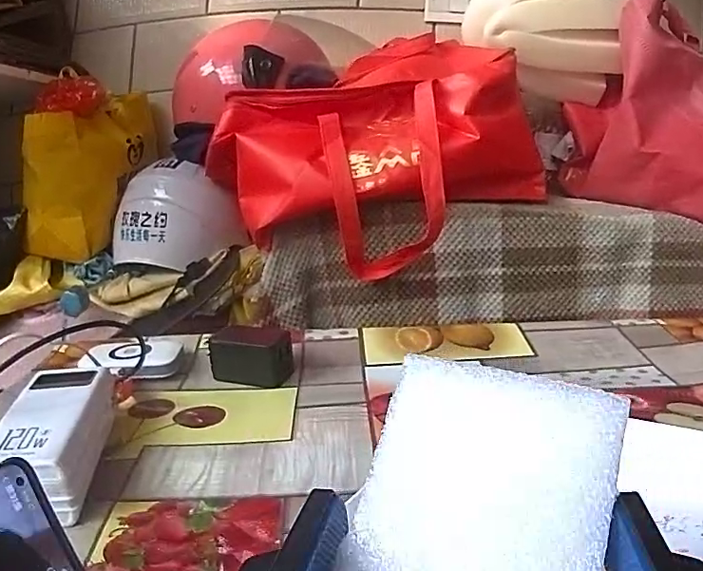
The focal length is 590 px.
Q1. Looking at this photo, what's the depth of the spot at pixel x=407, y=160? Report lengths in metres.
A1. around 0.659 metres

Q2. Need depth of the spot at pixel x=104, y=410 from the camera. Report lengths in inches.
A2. around 15.0 inches

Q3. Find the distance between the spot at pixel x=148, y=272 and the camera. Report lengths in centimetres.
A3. around 79.3 centimetres

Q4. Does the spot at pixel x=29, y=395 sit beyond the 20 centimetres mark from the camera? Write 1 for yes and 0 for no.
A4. 1

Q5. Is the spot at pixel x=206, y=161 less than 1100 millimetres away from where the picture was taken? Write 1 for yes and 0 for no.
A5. 1

